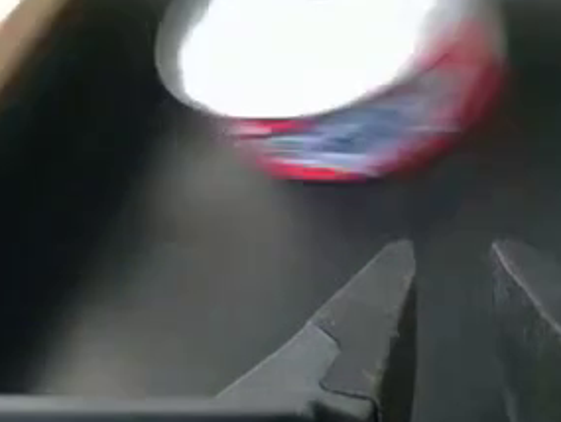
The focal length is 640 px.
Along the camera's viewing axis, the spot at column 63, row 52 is 10 in out.
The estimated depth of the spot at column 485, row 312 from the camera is 5 in.
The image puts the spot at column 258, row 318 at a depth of 6 in.
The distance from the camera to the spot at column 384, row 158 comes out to 6 in.
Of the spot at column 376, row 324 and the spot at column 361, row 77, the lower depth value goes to the spot at column 376, row 324.
